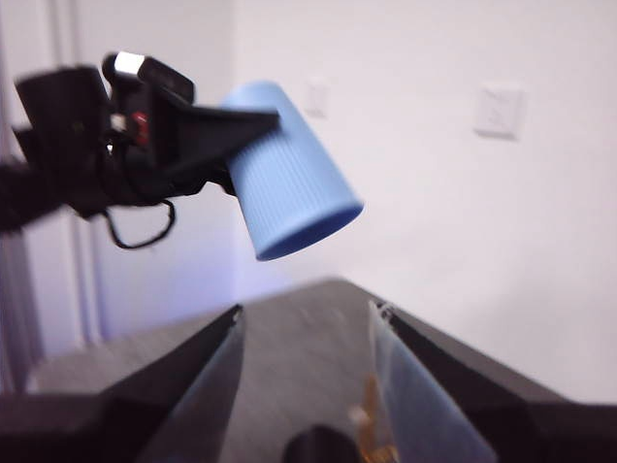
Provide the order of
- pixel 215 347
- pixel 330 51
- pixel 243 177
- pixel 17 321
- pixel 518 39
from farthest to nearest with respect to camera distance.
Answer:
pixel 17 321 > pixel 330 51 > pixel 518 39 > pixel 243 177 > pixel 215 347

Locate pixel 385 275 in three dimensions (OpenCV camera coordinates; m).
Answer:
(0.192, 0.109, 1.086)

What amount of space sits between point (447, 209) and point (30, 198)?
2.523 ft

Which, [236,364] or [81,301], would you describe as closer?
[236,364]

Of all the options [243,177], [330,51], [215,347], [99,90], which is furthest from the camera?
[330,51]

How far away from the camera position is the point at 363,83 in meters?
1.007

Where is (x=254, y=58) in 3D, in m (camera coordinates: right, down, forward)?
(-0.159, -0.510, 1.297)

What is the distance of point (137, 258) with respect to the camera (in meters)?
1.388

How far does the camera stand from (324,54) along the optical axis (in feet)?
3.545

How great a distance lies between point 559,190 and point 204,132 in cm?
66.6

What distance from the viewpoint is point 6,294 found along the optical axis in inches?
48.97

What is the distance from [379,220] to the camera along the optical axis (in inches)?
41.67

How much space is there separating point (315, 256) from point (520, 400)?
120.6 cm

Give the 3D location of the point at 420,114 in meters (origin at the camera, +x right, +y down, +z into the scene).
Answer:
(0.233, -0.244, 0.907)

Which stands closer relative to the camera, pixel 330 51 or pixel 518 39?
pixel 518 39

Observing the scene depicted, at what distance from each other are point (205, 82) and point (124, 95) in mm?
1093

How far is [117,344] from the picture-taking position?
89.9 centimetres

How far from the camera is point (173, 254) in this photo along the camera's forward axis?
1452 mm

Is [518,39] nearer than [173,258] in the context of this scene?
Yes

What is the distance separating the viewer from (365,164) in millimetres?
1054

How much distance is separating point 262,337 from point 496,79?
67.4 centimetres

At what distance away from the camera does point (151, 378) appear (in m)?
0.086

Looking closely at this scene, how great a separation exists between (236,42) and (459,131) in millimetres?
821
